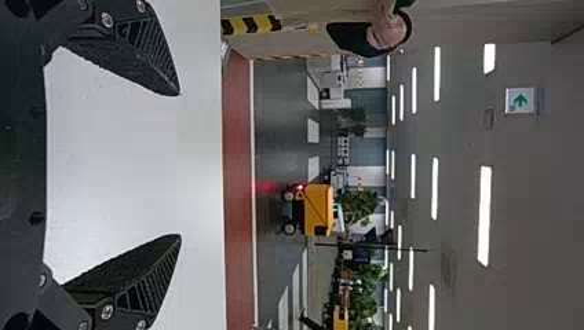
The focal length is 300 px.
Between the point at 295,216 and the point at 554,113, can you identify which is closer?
the point at 554,113

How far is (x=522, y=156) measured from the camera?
2950mm

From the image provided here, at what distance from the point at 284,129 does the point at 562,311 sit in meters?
3.663

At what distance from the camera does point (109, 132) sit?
1.085ft

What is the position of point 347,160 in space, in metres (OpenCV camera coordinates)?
(1.863, -0.128, 10.886)

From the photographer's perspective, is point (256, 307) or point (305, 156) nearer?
point (256, 307)

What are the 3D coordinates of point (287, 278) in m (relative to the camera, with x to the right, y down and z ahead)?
(-0.150, 1.858, 4.823)

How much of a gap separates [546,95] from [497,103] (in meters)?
0.917

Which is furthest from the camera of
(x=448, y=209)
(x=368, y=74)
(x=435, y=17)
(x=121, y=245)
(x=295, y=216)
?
(x=368, y=74)

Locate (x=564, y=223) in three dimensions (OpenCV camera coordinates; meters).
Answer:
(2.135, 0.478, 2.366)

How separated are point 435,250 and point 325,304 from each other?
15.107 feet

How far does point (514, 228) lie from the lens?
3.074m

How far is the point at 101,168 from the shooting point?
32.0 centimetres

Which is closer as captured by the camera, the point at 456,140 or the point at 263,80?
the point at 263,80

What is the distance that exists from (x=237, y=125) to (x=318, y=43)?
3.423 feet

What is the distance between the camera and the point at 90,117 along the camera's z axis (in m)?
0.307

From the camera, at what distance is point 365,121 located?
35.127 ft

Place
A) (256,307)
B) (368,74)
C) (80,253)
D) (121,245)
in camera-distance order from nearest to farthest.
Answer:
1. (80,253)
2. (121,245)
3. (256,307)
4. (368,74)

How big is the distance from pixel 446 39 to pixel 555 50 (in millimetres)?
933

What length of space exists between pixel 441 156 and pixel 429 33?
4110 mm

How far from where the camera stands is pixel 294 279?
528.4cm

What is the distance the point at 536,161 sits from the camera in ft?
8.888

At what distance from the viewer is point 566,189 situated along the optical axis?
233.2cm
